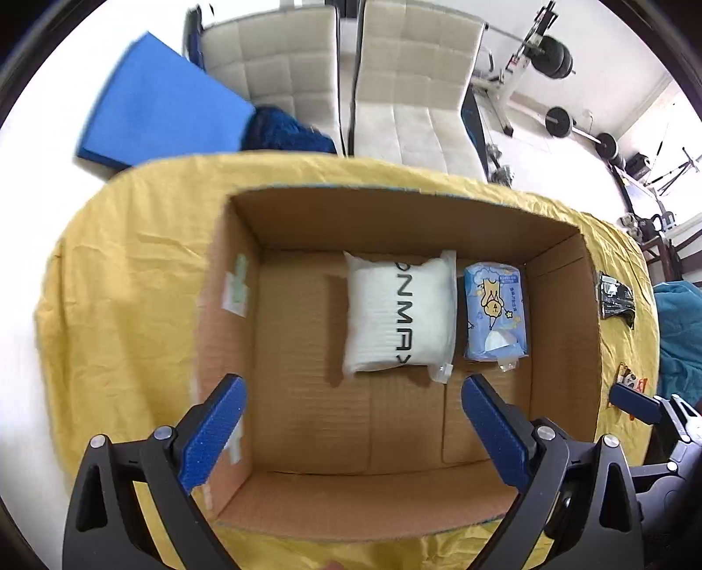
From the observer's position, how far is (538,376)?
0.223 metres

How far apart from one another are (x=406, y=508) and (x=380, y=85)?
3.156 feet

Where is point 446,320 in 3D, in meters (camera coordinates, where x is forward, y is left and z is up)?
(0.212, -0.081, -0.020)

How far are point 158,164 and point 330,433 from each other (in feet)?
1.401

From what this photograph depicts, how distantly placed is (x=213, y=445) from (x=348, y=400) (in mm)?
168

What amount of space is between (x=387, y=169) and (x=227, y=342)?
25.2 centimetres

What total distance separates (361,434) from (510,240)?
0.228m

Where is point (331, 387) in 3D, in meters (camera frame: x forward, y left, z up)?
(0.235, 0.016, -0.084)

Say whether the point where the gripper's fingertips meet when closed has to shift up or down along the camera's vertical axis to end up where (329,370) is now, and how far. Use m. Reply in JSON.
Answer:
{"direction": "down", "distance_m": 0.033}

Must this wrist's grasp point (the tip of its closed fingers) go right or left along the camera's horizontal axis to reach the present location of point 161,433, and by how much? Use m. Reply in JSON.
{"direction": "left", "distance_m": 0.062}

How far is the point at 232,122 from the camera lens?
1.666 feet

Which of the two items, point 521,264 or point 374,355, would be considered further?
point 521,264

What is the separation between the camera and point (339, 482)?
20.3 cm

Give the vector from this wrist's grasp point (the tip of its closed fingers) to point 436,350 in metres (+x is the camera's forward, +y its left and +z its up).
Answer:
(0.075, -0.071, -0.009)

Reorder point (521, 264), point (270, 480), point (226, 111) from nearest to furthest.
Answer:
1. point (270, 480)
2. point (521, 264)
3. point (226, 111)

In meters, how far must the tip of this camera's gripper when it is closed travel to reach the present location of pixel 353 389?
0.117

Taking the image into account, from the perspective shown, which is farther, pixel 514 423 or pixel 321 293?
pixel 321 293

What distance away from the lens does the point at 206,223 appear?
26.7 centimetres

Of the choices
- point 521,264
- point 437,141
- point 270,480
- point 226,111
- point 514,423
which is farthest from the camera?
point 437,141

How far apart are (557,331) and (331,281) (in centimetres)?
23.2

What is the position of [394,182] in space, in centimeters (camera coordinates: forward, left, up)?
(28.3, -5.2, 13.0)

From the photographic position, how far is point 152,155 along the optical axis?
34.5 cm

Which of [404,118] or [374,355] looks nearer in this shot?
[374,355]

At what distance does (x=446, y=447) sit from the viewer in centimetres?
22.3

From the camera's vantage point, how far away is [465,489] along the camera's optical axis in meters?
0.174

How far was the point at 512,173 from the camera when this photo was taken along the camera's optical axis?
1043 mm

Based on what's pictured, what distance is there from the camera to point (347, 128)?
674mm
